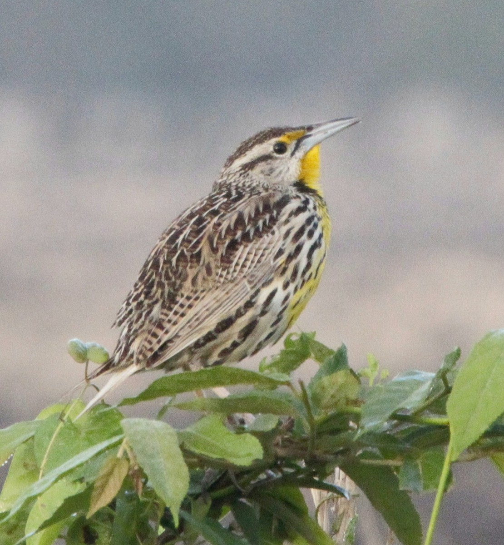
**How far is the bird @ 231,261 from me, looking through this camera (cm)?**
~66.4 centimeters

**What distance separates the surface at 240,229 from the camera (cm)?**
~68.1 centimeters

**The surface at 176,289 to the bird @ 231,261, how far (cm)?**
~3.4 centimeters

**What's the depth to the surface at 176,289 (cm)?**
~64.9 centimeters

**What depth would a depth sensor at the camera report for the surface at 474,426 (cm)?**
~36.3 centimeters

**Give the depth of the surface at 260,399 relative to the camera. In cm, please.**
~38.5 centimeters

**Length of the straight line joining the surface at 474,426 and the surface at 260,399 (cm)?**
~6.4 centimeters

